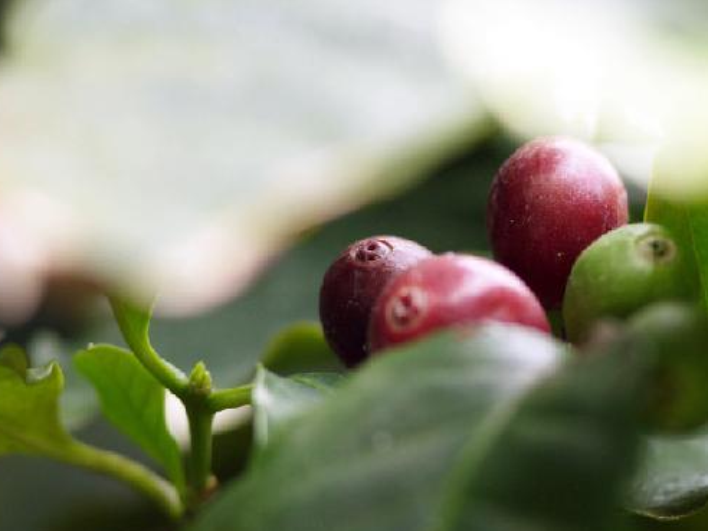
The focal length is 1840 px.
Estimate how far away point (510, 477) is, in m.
0.141
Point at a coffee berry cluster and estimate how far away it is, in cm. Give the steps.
Location: (525, 266)
Edges: (318, 310), (661, 226)
Span in pixels = √((661 − 318)² + (310 − 226)²) = 353 px
Actual span ≈ 3.5 cm
Distance = focal length × actual span / span in pixels = 1840 × 3.5 / 353 = 18.2 cm
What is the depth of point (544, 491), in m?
0.140
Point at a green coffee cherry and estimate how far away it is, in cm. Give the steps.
Location: (625, 277)
Edges: (563, 308), (679, 249)
Span in pixels = √((679 − 563)² + (308 − 249)²) = 130 px
Actual span ≈ 1.2 cm
Distance = focal length × actual span / span in pixels = 1840 × 1.2 / 130 = 17.0 cm
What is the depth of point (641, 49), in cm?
12.8
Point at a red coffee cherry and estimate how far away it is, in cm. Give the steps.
Location: (451, 300)
Edges: (374, 310), (530, 291)
Span in pixels = √((530 − 374)² + (310 − 291)²) = 157 px
Actual span ≈ 1.4 cm
Distance = focal length × actual span / span in pixels = 1840 × 1.4 / 157 = 16.4 cm
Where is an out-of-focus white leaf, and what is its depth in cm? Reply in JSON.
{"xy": [197, 107], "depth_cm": 13.3}
